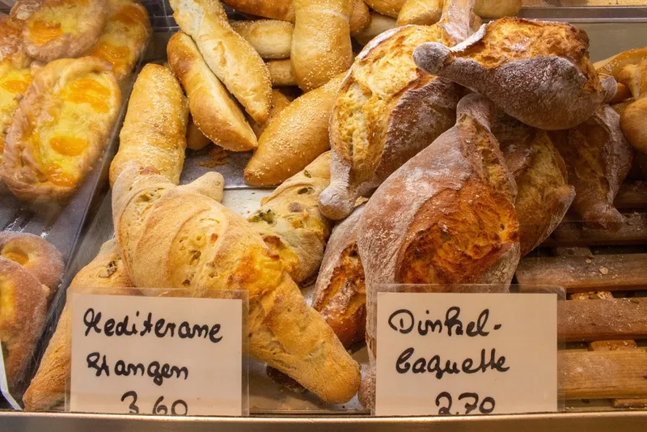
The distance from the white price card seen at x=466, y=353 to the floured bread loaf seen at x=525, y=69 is 9.2 in.
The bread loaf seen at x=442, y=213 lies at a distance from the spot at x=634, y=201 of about 10.5 in.
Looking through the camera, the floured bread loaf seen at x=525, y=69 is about 25.1 in away.
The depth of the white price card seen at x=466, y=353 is 21.5 in.
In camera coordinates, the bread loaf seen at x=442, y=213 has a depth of 23.1 in.
